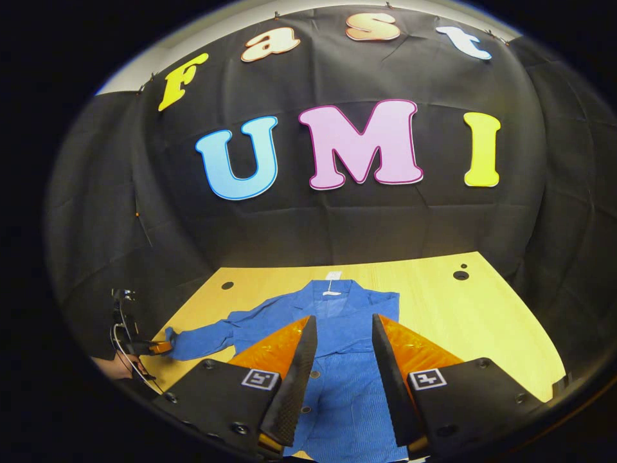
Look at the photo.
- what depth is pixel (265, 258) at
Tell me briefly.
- Depth: 0.848 m.
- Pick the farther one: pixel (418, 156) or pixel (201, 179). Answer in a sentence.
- The more distant is pixel (201, 179).
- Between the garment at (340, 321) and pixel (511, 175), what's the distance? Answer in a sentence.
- I'd say 0.839 m.
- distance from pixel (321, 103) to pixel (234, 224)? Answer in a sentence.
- It comes to 0.598 m.
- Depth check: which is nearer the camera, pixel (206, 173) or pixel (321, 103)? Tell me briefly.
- Should be pixel (321, 103).
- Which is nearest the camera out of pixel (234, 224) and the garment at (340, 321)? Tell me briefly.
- The garment at (340, 321), I think.
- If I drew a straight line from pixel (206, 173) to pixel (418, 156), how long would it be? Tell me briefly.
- Just about 0.761 m.
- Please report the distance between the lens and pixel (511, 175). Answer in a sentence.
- It's 0.451 m away.
